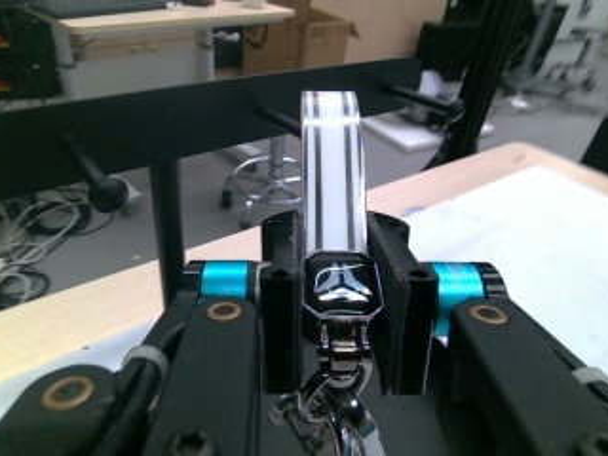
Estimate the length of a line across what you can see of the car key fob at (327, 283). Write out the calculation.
Real size ≈ 8.4 cm
Opposite edges: (325, 426), (330, 92)
Apparent size = sqrt((330 - 325)^2 + (426 - 92)^2) = 334 px
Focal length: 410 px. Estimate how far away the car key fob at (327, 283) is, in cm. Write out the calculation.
Depth = focal length * real size / apparent size = 410 * 8.4 / 334 = 10.3 cm
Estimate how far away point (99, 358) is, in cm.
27.6
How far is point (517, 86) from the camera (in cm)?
321.0
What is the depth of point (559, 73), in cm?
350.0
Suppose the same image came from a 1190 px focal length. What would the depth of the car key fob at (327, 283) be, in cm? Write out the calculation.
Depth = focal length * real size / apparent size = 1190 * 8.4 / 334 = 29.9 cm
